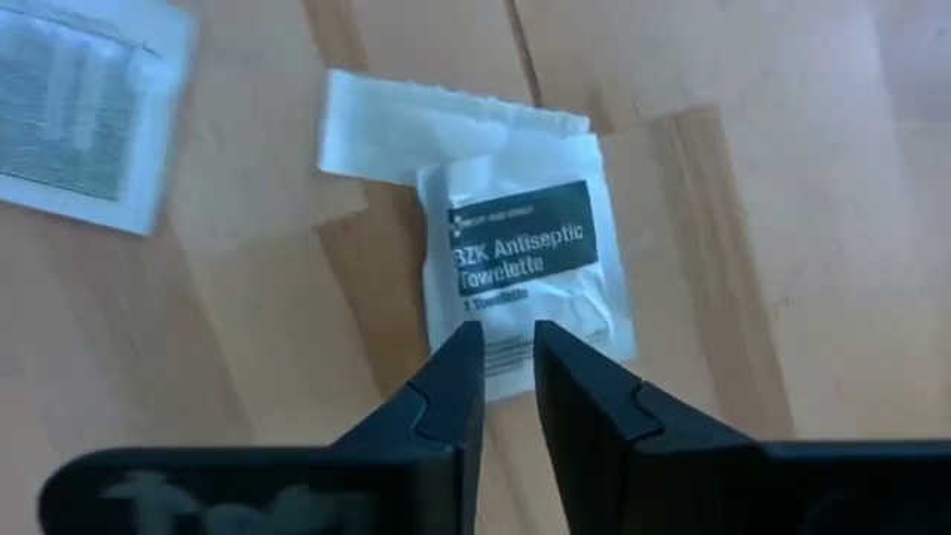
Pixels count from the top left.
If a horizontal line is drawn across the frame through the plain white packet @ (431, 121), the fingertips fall below it.
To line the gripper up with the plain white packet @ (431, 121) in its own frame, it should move 20 mm left and 47 mm up.
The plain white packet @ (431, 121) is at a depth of 111 mm.
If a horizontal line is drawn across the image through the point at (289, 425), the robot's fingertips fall above it.
